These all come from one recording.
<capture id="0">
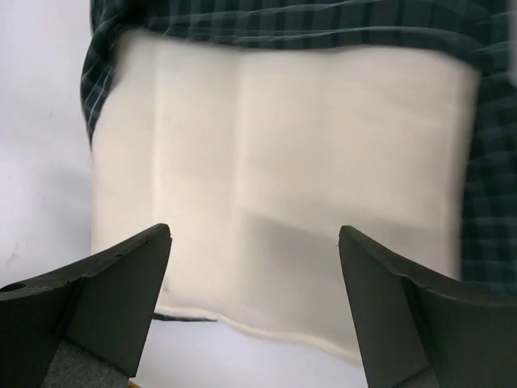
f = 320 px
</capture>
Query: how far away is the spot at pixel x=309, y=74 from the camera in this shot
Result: Approx. 9.3 in.
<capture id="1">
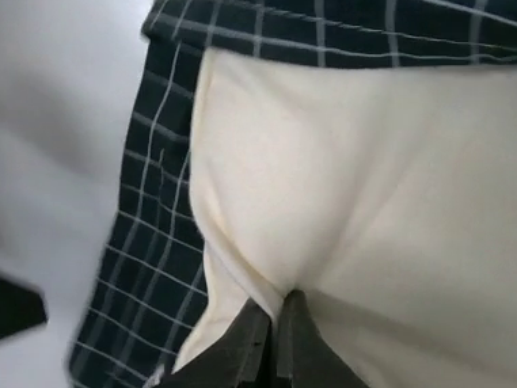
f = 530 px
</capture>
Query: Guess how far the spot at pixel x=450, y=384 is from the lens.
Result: Approx. 5.8 in.
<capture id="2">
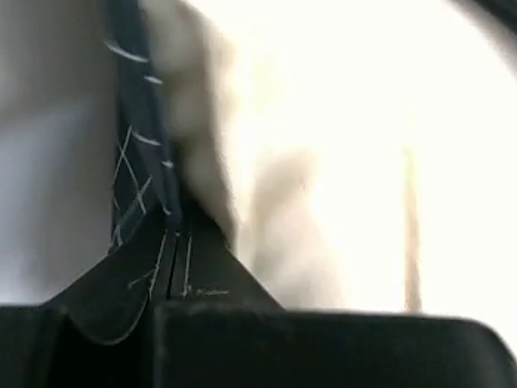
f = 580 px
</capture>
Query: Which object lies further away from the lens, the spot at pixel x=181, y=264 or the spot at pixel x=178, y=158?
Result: The spot at pixel x=178, y=158.
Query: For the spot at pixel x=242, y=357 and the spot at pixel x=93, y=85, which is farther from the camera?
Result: The spot at pixel x=93, y=85.
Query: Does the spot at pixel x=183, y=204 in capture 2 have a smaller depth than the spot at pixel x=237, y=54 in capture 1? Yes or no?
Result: Yes.
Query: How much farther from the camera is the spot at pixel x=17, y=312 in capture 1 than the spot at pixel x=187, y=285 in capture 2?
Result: 3.5 in.
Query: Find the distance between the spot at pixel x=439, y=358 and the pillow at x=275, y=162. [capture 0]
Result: Approx. 7.8 in.
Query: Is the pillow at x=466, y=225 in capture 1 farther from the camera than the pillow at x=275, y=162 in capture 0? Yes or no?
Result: No.
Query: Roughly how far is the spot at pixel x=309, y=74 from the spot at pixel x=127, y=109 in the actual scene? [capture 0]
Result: Approx. 6.8 in.
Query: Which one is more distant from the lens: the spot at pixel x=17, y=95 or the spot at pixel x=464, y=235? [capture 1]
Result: The spot at pixel x=17, y=95.
